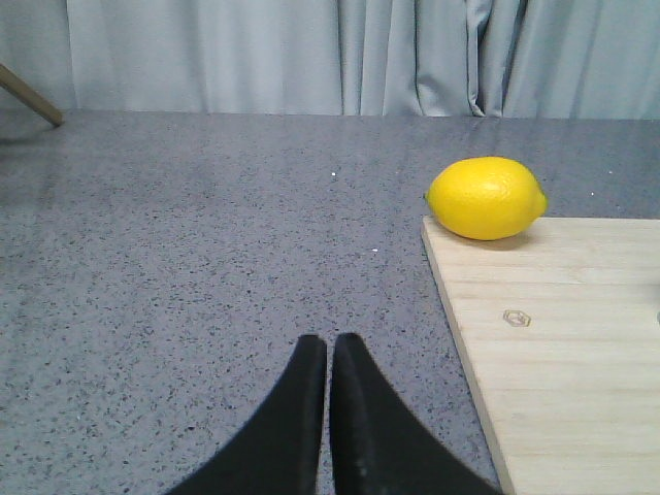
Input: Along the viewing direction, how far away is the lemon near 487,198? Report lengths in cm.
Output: 38.1
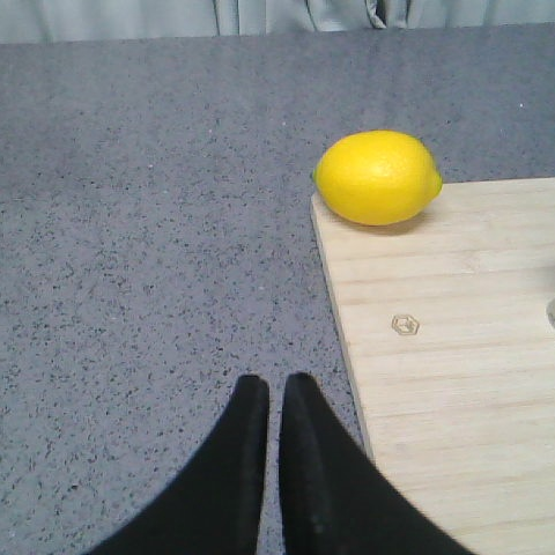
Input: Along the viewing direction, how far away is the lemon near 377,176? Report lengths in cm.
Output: 38.2
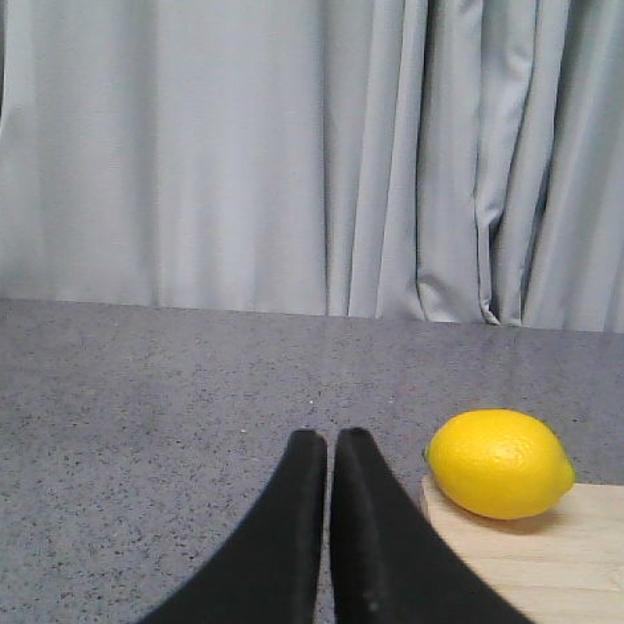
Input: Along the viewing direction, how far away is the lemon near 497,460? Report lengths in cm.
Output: 39.4
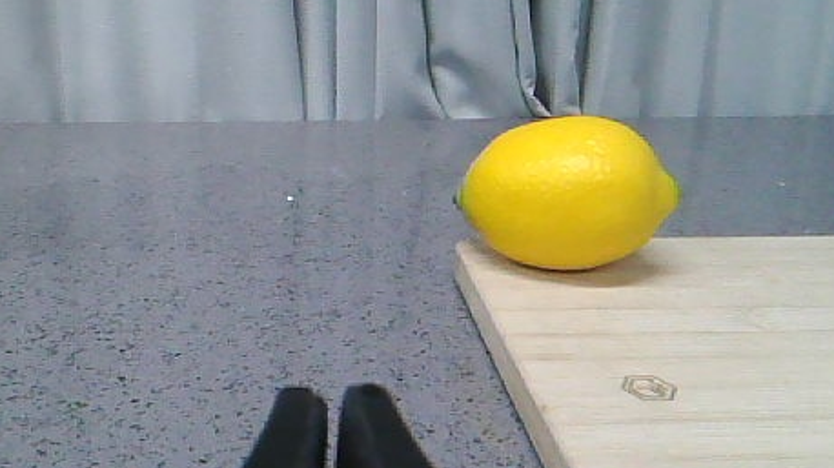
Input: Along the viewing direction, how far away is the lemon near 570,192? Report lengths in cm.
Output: 36.2
